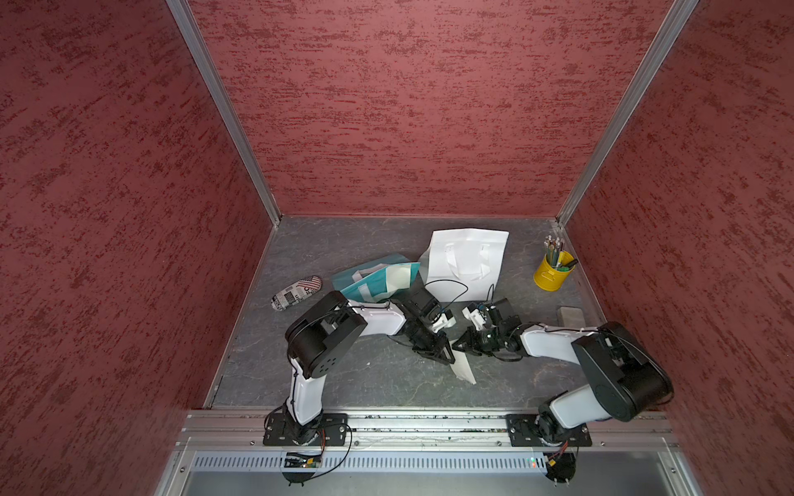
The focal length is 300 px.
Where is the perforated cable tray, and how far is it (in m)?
(200, 462), 0.715 m
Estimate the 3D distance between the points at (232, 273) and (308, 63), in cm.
67.4
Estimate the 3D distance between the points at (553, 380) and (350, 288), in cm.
62.4
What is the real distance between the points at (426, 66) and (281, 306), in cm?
82.8
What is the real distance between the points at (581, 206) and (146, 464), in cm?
148.8
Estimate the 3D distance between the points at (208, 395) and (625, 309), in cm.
126.3
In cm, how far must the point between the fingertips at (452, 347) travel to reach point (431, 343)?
12.5
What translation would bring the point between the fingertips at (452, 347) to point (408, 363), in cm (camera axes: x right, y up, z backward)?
-13.1, -4.0, 2.3
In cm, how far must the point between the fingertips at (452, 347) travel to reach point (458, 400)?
14.2
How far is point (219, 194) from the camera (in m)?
0.90
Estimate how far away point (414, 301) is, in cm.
77.7
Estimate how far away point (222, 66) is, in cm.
82.6
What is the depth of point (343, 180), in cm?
112.0
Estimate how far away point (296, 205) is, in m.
1.23
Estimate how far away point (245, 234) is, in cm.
104.8
